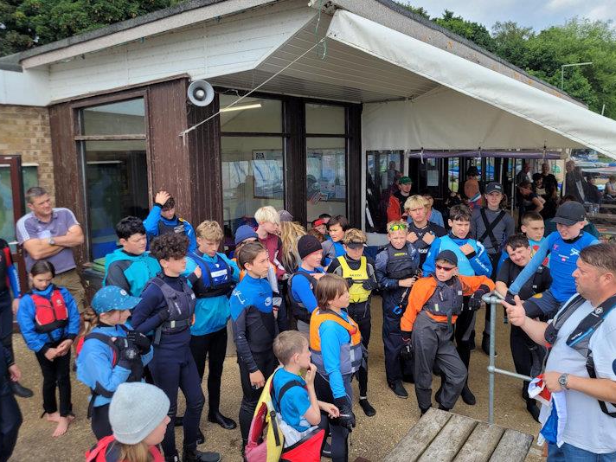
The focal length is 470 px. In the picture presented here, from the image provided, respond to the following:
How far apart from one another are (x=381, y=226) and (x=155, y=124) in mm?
4421

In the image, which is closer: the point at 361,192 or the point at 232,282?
the point at 232,282

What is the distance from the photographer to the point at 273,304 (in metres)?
3.93

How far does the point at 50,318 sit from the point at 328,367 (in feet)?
8.52

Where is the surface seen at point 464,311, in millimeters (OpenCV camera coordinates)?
(1671, 856, 5034)

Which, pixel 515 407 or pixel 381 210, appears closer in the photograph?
pixel 515 407

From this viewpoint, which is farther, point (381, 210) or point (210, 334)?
point (381, 210)

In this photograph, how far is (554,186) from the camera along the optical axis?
10462 millimetres

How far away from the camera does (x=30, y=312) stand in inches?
162

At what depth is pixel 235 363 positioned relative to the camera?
18.3 feet

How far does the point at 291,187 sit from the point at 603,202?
6.44 m

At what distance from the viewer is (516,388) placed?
16.0 ft

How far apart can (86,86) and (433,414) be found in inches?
251

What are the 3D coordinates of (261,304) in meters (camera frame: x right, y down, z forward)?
(-0.35, 0.57, 3.64)

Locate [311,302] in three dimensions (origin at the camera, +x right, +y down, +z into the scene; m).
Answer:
(0.03, 0.57, 3.80)

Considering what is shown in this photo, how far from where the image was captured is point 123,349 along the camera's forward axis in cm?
298

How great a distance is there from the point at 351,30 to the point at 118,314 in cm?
312

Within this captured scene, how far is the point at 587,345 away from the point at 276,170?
221 inches

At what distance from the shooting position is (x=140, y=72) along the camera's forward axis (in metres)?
6.13

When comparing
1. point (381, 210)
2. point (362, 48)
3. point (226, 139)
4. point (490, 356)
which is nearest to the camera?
point (490, 356)

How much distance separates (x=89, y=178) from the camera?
746 cm

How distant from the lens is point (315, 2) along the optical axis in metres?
4.21

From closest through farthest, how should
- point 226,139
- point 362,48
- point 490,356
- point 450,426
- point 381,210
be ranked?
1. point 450,426
2. point 490,356
3. point 362,48
4. point 226,139
5. point 381,210
